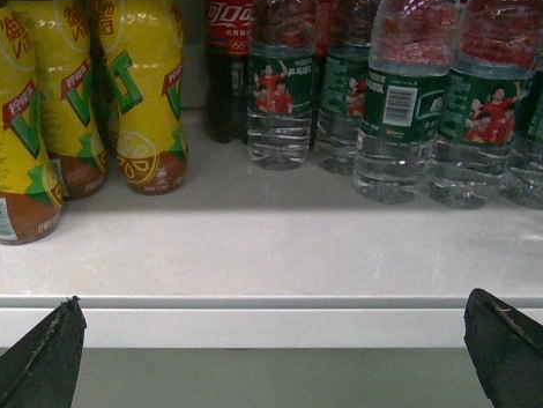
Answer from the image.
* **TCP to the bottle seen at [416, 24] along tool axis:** 12 in.
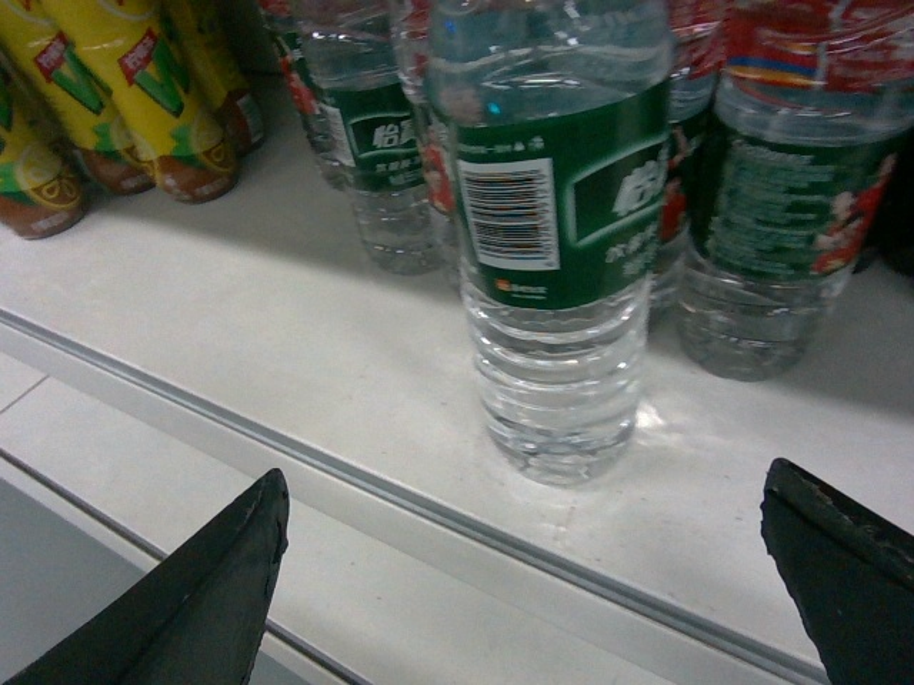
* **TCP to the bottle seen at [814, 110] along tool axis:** 4 in.
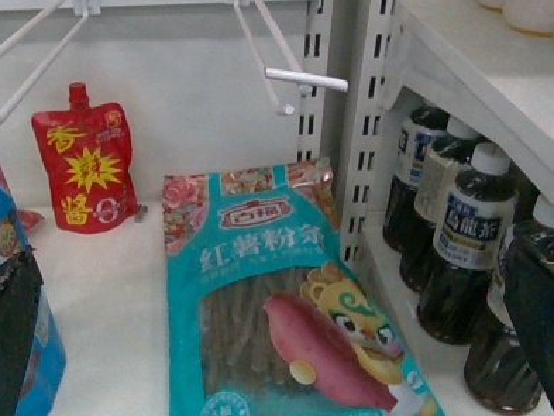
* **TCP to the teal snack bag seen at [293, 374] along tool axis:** 8 in.
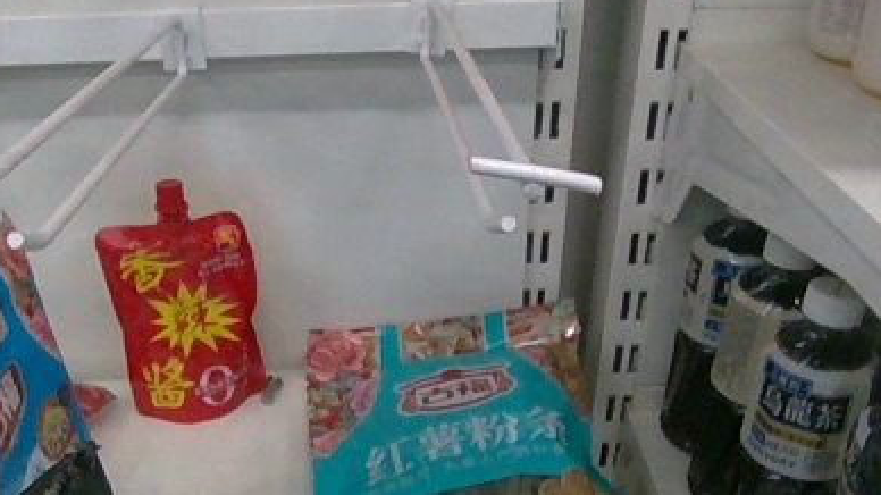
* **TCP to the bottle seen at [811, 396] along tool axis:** 12 in.
